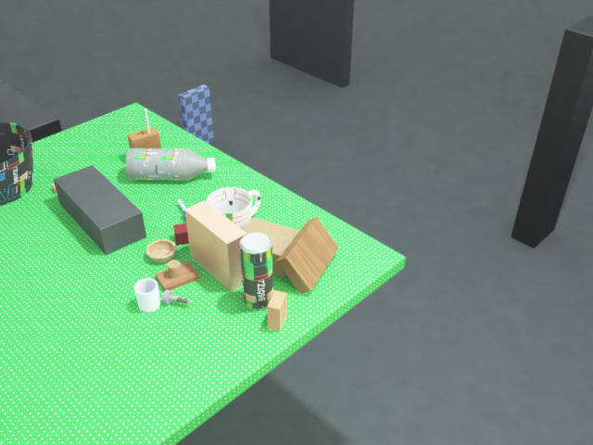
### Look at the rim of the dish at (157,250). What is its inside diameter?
Around 4.6 cm.

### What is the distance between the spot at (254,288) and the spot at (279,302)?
Around 5.4 cm.

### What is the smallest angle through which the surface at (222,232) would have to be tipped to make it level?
Around 1 deg.

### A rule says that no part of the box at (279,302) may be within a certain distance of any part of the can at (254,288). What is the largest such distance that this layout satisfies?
Around 1.6 cm.

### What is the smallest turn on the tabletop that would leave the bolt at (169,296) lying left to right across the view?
Around 17 deg.

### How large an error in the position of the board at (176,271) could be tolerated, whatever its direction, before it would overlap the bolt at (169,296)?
Around 1.4 cm.

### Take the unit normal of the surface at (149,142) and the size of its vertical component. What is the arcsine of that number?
Around 0 deg.

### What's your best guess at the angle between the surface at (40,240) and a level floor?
Around 0 deg.

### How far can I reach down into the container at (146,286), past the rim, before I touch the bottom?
Around 3.9 cm.

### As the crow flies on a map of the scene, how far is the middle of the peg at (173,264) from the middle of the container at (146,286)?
Around 7.5 cm.

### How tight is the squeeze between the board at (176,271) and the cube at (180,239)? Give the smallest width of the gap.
Around 6.2 cm.

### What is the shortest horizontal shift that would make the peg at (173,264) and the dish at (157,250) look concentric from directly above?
Around 7.2 cm.

